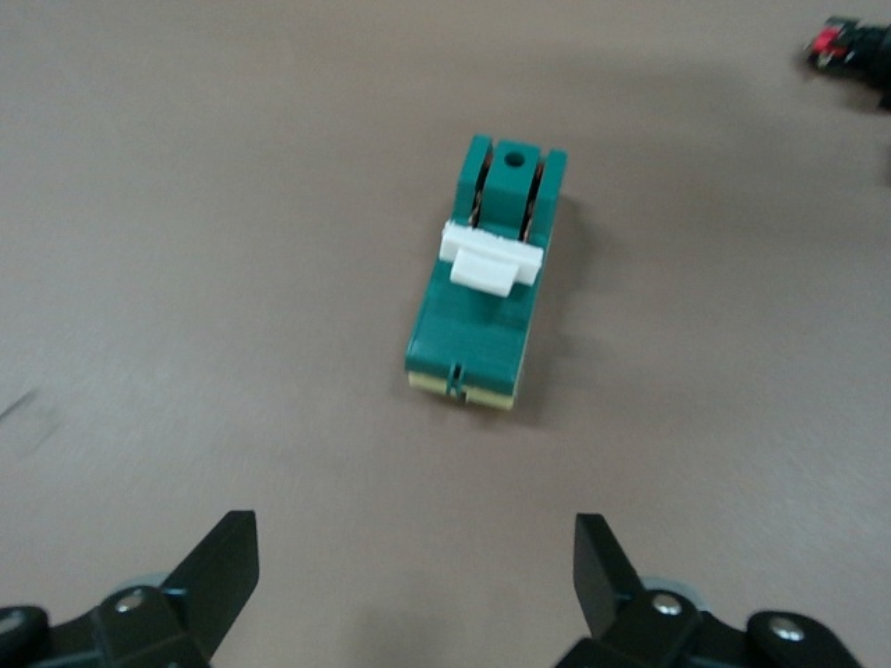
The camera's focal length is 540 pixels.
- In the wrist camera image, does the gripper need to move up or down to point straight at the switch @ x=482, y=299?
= up
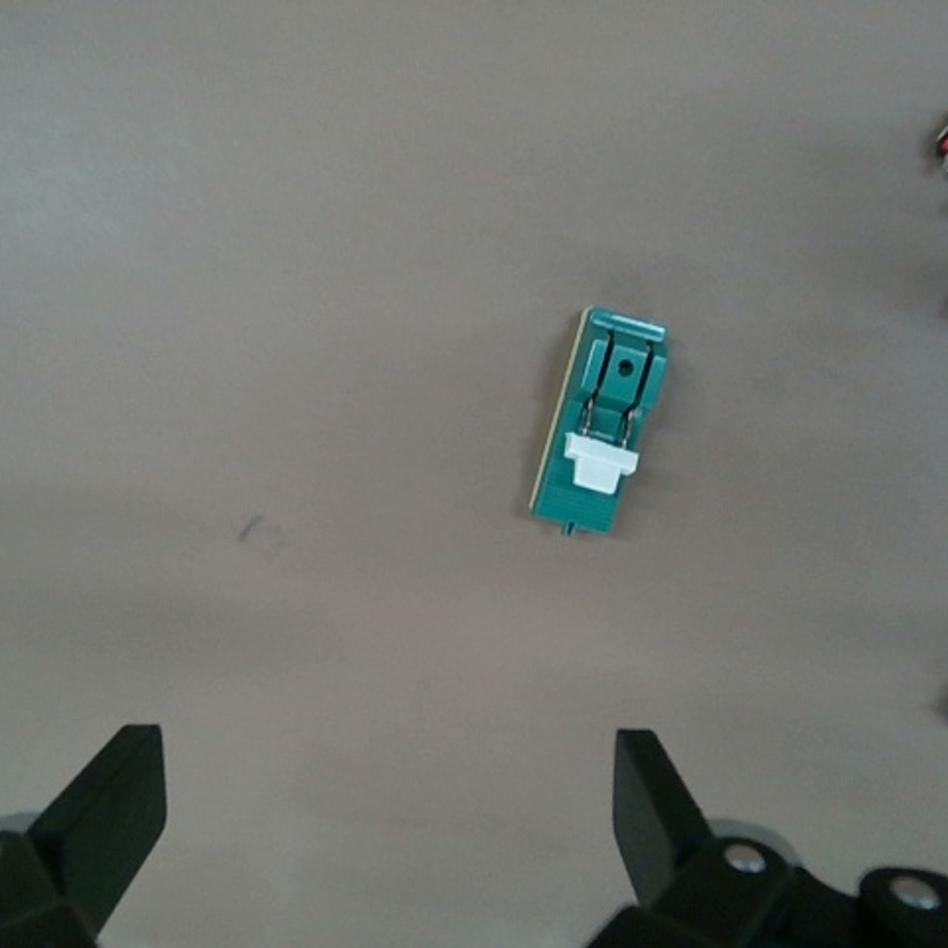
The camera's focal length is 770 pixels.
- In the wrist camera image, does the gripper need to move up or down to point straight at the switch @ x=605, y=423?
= up
